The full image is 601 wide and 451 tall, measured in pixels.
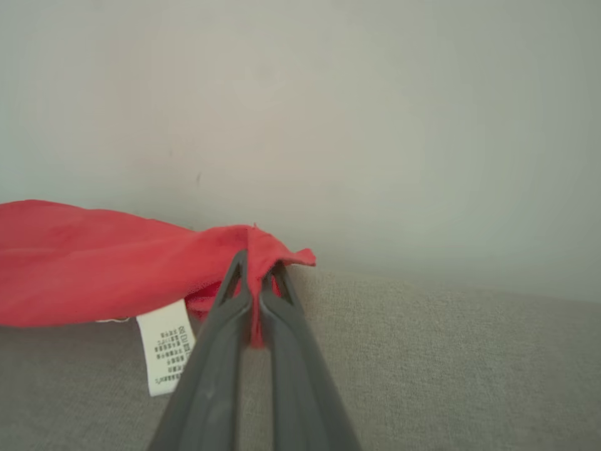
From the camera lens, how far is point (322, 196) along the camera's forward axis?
0.380 m

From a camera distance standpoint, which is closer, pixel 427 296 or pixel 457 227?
pixel 427 296

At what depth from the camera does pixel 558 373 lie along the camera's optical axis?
192 millimetres

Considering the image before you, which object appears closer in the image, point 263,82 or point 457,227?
point 263,82

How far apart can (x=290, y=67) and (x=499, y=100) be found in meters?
0.199

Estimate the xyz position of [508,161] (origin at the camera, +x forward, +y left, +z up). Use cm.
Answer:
(33.1, -21.0, 6.4)

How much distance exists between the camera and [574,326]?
0.769 ft

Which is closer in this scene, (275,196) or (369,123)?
(369,123)

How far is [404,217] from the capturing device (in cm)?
37.8

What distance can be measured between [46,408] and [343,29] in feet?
1.201

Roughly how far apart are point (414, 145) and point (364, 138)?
0.171 feet

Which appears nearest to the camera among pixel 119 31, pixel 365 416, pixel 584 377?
pixel 365 416

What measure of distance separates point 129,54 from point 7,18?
160mm

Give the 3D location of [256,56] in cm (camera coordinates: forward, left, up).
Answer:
(30.9, 4.4, 16.8)

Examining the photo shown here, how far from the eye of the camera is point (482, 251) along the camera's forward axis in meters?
0.387

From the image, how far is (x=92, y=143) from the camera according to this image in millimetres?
383

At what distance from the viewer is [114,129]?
370 mm

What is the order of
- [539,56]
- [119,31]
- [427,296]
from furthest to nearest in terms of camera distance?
[119,31] → [539,56] → [427,296]

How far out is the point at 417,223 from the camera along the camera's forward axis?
380 mm

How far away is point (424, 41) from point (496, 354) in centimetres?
26.2

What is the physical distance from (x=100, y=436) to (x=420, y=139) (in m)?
0.358

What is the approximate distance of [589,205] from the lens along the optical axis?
1.119ft

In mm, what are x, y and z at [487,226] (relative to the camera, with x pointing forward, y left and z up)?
(370, -213, -2)
